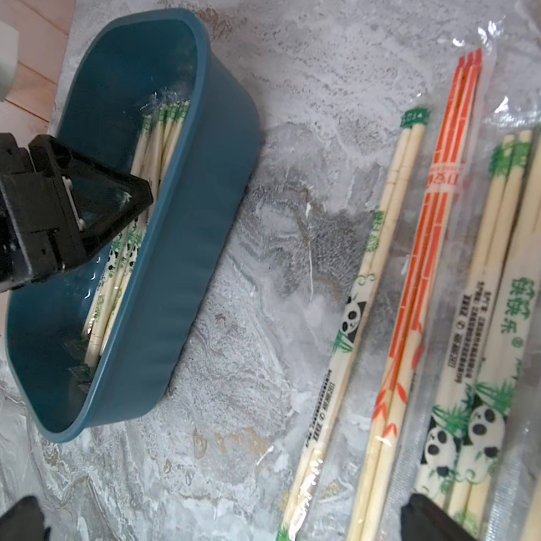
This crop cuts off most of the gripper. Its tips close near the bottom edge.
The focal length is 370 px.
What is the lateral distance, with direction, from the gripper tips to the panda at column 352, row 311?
Right by 2.2 in
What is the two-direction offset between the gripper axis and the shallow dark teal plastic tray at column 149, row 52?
Left by 2.2 in, up by 4.7 in
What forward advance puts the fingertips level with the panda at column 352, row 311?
Approximately 3.5 in
